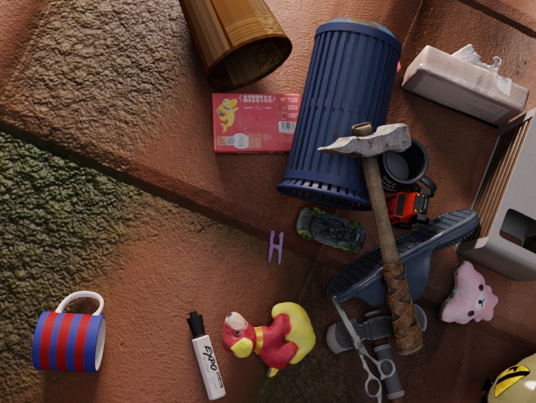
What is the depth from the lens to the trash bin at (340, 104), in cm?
88.7
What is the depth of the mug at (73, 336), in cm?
82.9
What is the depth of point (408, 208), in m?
0.900
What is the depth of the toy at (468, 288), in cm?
95.6
